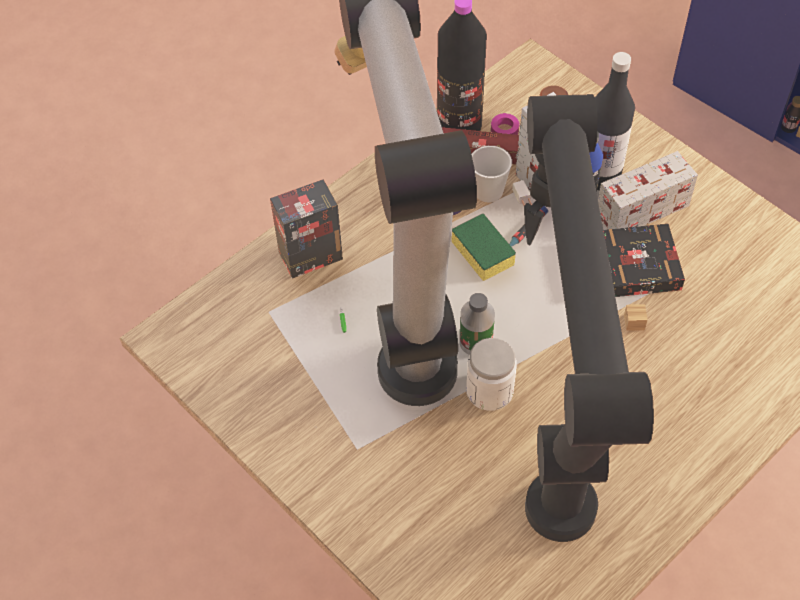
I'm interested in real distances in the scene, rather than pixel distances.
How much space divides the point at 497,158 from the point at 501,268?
0.220 m

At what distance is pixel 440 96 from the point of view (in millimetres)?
2299

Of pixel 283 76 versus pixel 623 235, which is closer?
pixel 623 235

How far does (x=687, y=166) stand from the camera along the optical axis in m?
2.207

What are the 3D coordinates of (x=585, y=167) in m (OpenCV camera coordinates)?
(0.255, -0.182, 1.703)

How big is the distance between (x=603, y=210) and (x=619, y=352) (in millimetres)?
780

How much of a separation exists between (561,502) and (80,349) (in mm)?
1628

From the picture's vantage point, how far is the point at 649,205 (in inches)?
86.52

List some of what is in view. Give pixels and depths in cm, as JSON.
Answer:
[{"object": "plug", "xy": [521, 192], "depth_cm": 226.8}, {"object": "jar", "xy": [491, 374], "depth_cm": 194.6}]

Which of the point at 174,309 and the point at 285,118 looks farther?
the point at 285,118

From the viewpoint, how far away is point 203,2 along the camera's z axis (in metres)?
3.783

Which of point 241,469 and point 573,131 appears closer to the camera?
point 573,131

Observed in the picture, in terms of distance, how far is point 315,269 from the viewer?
7.226 ft

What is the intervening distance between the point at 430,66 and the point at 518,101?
1233 millimetres

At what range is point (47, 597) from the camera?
8.931 ft

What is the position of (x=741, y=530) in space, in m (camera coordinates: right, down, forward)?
(0.768, 0.518, 2.783)

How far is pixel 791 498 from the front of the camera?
282.5cm

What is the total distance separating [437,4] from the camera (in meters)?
3.761
